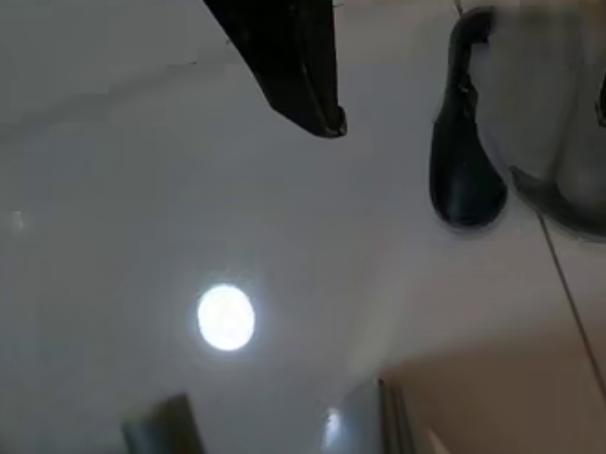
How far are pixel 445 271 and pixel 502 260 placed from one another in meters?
0.049

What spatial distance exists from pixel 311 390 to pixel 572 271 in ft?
0.791

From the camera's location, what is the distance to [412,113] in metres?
0.613

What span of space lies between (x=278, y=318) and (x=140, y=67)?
0.776ft

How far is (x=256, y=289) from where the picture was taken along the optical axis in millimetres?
619

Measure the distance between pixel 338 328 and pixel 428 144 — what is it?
0.564ft

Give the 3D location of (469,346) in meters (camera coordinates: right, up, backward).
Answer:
(0.139, -0.100, -0.601)

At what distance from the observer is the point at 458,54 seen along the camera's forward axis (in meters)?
0.524

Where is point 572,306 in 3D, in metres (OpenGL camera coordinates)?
(0.228, -0.067, -0.598)

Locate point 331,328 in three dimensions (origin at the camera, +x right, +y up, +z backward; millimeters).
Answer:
(25, -84, -611)

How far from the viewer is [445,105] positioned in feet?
1.840

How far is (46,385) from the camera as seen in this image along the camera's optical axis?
62.9 centimetres

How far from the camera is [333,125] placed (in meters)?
0.112

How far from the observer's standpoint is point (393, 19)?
613 mm

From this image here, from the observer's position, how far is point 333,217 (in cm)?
61.6

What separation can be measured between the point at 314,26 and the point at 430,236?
1.739 feet

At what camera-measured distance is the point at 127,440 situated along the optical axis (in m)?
0.567

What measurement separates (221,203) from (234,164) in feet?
0.111
